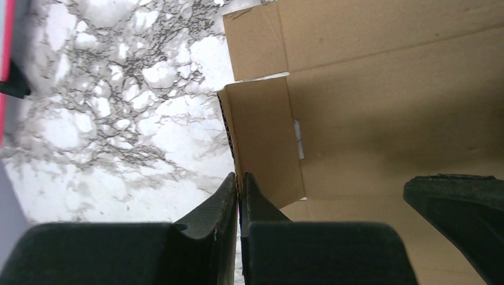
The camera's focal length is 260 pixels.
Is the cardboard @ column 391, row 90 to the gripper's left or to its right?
Right.
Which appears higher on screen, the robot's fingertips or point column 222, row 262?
The robot's fingertips.
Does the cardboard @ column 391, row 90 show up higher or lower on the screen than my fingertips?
Higher.
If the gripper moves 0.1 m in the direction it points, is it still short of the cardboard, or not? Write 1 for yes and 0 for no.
0
